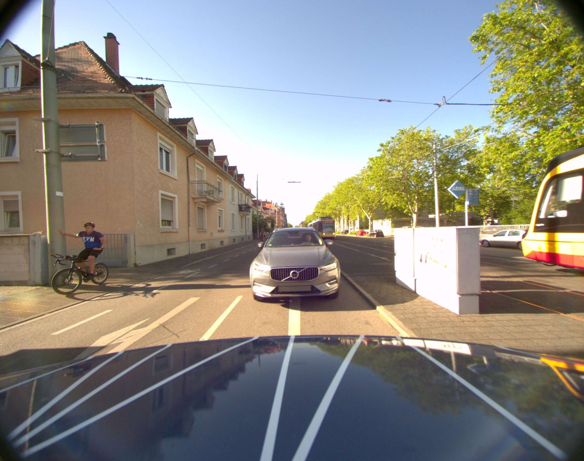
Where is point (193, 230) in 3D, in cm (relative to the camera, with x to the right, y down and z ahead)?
(-713, -18, 1466)

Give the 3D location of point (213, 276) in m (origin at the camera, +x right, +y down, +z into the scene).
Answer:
(-3.21, 1.73, 8.20)

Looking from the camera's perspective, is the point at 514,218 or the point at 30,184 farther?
the point at 514,218

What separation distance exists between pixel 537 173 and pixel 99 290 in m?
23.0

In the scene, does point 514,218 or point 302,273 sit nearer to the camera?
point 302,273

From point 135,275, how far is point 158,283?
195 centimetres

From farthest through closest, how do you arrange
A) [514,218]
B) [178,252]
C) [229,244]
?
1. [514,218]
2. [229,244]
3. [178,252]

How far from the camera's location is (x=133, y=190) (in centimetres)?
933

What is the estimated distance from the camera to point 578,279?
5.61m

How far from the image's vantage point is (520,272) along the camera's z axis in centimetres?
670

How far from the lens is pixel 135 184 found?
942cm

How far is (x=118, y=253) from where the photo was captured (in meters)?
9.19

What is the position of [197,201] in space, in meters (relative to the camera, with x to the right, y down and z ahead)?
(-6.92, -2.26, 14.82)

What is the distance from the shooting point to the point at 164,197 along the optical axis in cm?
1150

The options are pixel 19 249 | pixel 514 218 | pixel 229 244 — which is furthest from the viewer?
pixel 514 218

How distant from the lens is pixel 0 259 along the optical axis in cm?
582

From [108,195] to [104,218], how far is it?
3.48 feet

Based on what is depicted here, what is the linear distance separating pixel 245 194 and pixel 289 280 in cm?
2821

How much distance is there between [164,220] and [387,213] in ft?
211

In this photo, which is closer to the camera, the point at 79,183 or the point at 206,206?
the point at 79,183

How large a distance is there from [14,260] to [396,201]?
32.9 m

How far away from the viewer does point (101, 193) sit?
9196mm

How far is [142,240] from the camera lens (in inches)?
385
